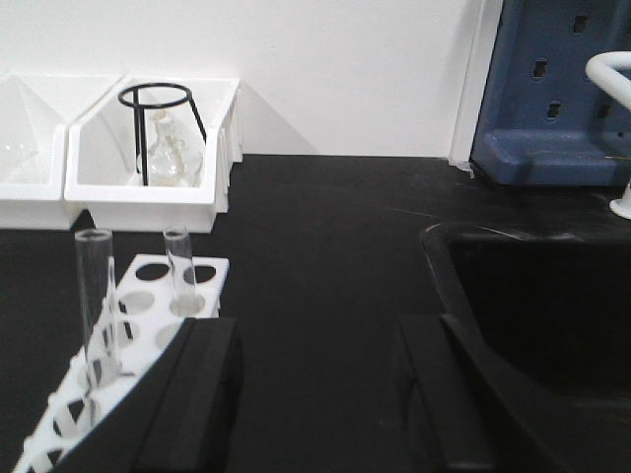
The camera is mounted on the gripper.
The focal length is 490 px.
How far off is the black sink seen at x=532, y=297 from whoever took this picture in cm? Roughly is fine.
61 centimeters
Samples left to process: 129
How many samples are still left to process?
129 samples
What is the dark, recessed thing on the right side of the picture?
It is a black sink set into the countertop.
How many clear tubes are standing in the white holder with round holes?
There are two clear tubes standing in the holder.
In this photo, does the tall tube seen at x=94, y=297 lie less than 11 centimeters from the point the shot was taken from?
No
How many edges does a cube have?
12 edges
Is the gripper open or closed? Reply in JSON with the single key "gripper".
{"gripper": "open"}
